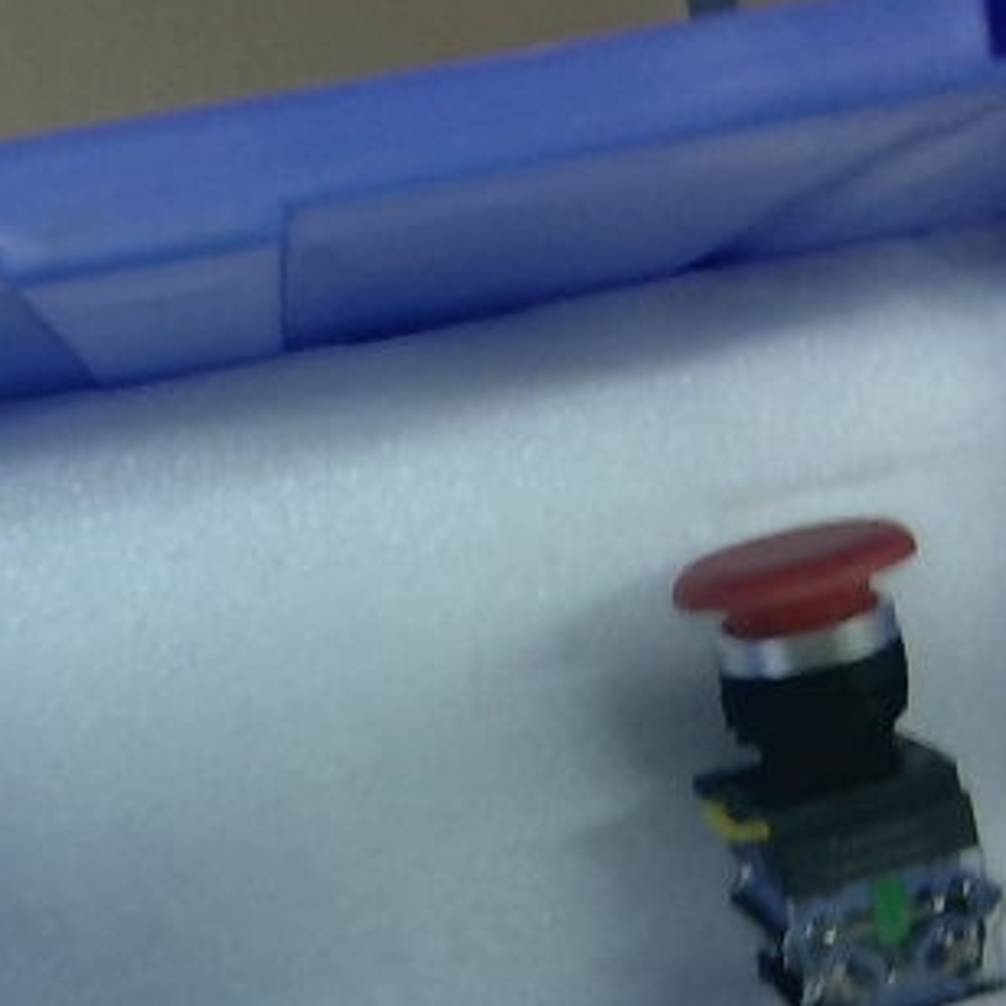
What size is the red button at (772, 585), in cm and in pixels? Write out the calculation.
Actual span ≈ 3.5 cm
Edge pixels: (678, 605), (902, 560)
Span in pixels = √((902 - 678)² + (605 - 560)²) = 228 px
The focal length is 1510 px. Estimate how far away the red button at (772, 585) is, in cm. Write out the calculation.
Depth = focal length × actual span / span in pixels = 1510 × 3.5 / 228 = 23.2 cm
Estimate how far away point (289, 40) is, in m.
0.28
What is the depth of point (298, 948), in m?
0.28
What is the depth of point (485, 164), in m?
0.16
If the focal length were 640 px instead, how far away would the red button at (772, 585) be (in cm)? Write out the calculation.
Depth = focal length × actual span / span in pixels = 640 × 3.5 / 228 = 9.8 cm
